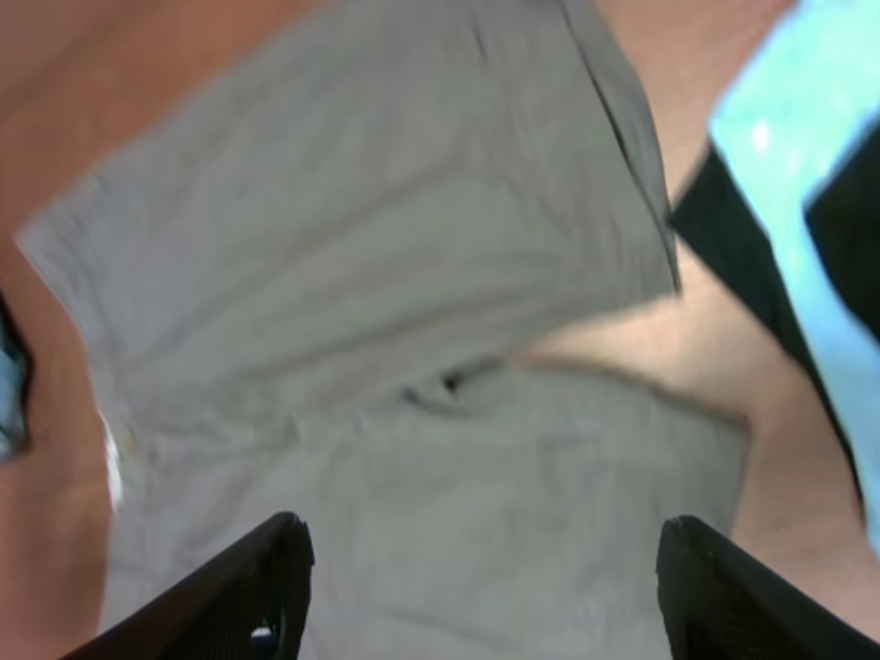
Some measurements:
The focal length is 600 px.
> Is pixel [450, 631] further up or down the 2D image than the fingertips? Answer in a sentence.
In the 2D image, pixel [450, 631] appears further down.
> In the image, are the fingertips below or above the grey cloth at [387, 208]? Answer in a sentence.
The fingertips appear below the grey cloth at [387, 208] in the image.
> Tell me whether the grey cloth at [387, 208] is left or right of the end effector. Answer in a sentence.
With the gripper as reference, the grey cloth at [387, 208] sits to the left.
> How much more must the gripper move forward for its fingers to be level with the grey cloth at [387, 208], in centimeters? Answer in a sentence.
Measured along the approach axis, the fingertips are short of the grey cloth at [387, 208] by 34.8 cm.
